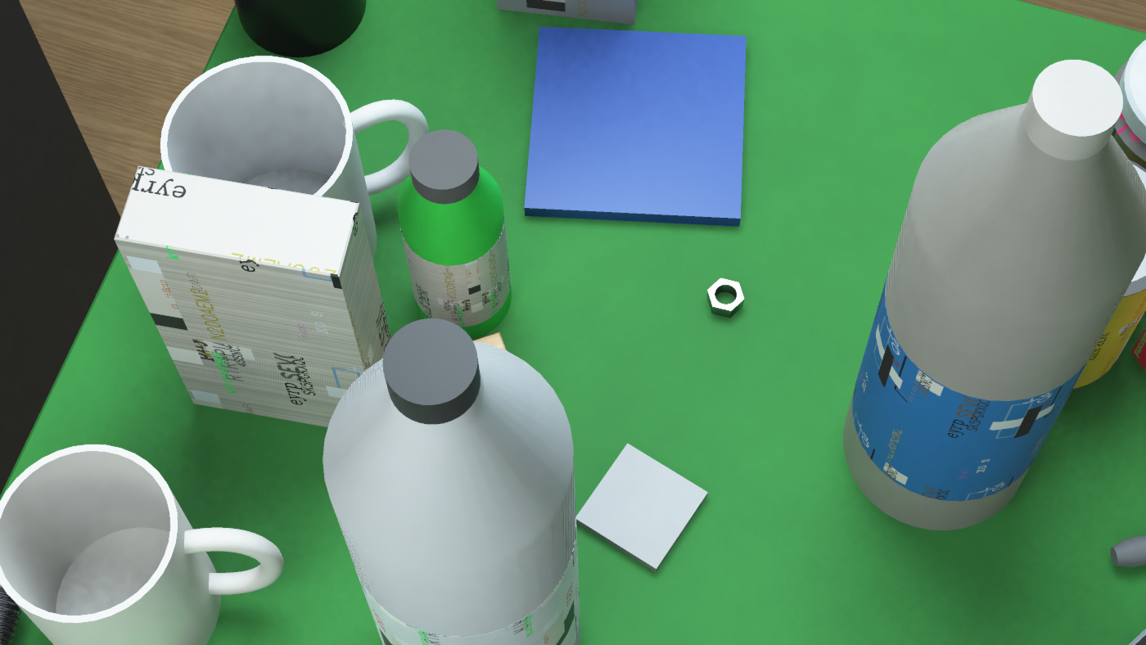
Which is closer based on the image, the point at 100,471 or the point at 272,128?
the point at 100,471

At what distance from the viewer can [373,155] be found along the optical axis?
100.9 centimetres

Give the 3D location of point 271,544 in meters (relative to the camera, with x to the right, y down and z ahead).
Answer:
(-0.130, 0.096, 0.846)

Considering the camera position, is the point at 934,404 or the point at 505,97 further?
the point at 505,97

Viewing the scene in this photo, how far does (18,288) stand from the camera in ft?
5.153

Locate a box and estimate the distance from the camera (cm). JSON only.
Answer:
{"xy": [255, 291], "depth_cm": 81.5}

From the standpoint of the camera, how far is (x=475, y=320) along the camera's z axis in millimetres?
946

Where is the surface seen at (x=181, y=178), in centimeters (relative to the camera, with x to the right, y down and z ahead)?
(-16.1, -5.9, 80.6)

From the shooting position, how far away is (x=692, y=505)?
919mm

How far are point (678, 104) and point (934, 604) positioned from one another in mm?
287

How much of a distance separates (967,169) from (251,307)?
310mm

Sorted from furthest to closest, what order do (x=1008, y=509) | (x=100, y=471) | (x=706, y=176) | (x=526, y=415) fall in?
(x=706, y=176)
(x=1008, y=509)
(x=100, y=471)
(x=526, y=415)

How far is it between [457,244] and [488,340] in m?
0.059

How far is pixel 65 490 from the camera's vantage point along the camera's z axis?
2.818 feet

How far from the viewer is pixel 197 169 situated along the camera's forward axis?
0.948m

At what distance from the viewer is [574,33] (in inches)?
40.49

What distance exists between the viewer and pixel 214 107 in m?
0.929

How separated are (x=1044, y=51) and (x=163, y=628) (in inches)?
21.17

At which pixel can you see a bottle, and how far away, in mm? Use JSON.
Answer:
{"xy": [457, 493], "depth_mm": 649}
